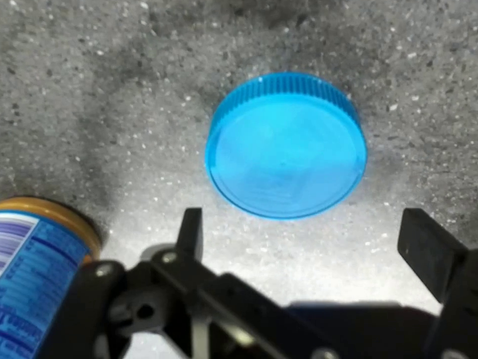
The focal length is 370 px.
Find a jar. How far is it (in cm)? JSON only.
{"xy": [9, 284], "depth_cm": 17.3}
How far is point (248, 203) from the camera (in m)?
0.165
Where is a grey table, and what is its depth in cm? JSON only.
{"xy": [59, 99], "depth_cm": 17.1}
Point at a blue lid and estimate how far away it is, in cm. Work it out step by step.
Location: (286, 154)
Opposite edges: (206, 146), (366, 146)
Apparent size = 366 - 206 = 160 px
Physical size ~ 6.2 cm
Distance = focal length * physical size / apparent size = 370 * 6.2 / 160 = 14.3 cm
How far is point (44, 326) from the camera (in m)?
0.179
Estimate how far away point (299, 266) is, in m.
0.241
